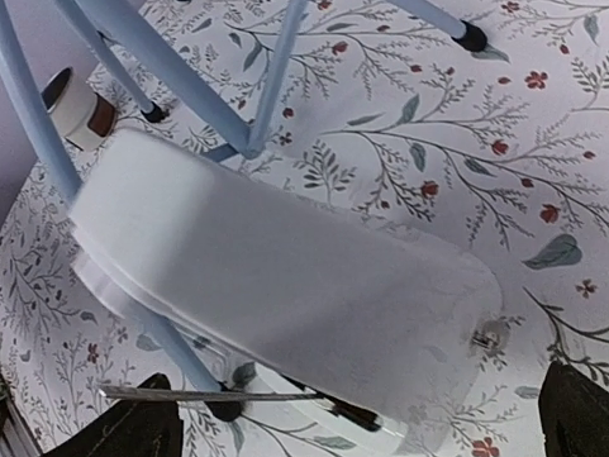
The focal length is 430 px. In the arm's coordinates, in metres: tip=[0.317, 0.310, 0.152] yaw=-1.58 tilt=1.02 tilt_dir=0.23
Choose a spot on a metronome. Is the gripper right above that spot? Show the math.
Metronome: pixel (291, 298)
Spot straight below the gripper: (430, 402)
Gap right in the picture ≈ -0.004 m
Gap up in the picture ≈ 0.020 m
Picture right, in the arm's axes = (cos(yaw), sin(yaw)) = (cos(-1.58), sin(-1.58)) = (-0.009, -1.000)
Picture up, in the arm's axes = (-sin(yaw), cos(yaw)) = (1.000, -0.009)
Move = gap right × picture right + gap up × picture up = -0.004 × (-0.009, -1.000) + 0.020 × (1.000, -0.009) = (0.020, 0.004) m
Goal = tip + move = (0.317, 0.310) + (0.020, 0.004) = (0.337, 0.314) m
Length of the move = √(0.020² + 0.004²) = 0.02040 m
Lined up (within 0.02 m)? 0.02040 ≥ 0.02, so no
